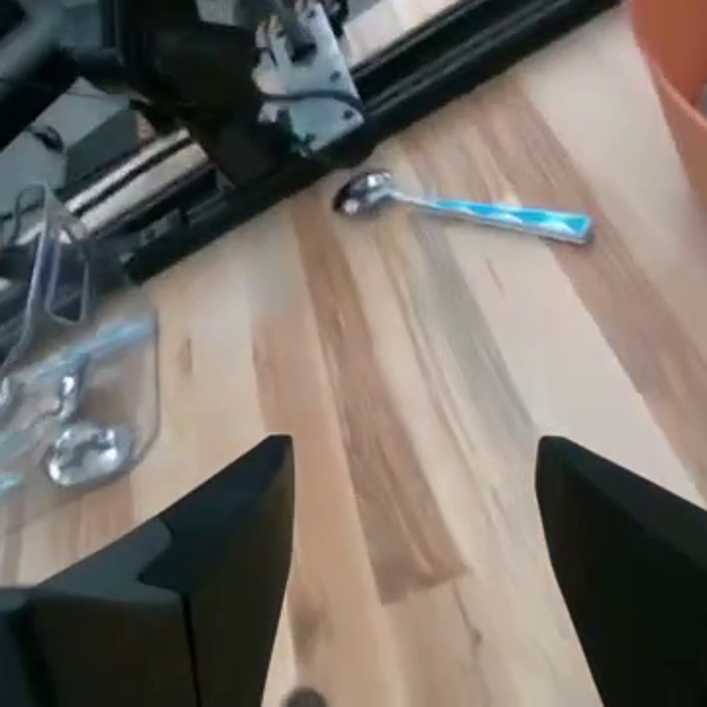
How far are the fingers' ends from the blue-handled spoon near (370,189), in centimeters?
32.2cm

